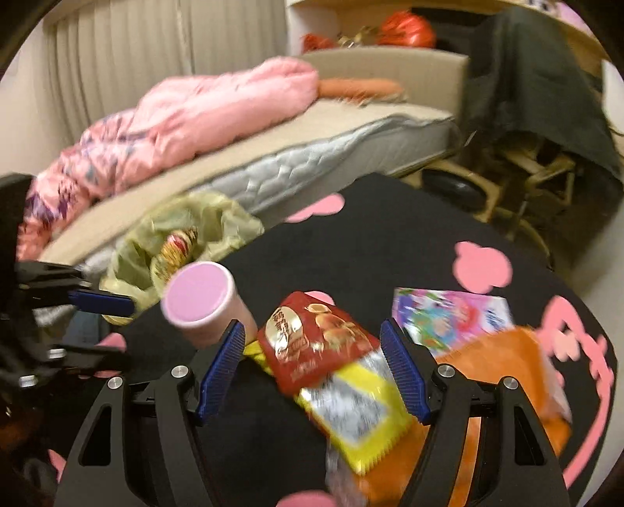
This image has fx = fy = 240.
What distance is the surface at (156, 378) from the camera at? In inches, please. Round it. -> 6
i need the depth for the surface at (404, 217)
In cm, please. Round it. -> 28
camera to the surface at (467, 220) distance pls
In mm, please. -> 273
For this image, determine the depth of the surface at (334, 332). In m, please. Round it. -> 0.15
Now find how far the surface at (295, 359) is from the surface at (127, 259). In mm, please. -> 332
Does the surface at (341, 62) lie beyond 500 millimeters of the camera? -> Yes.
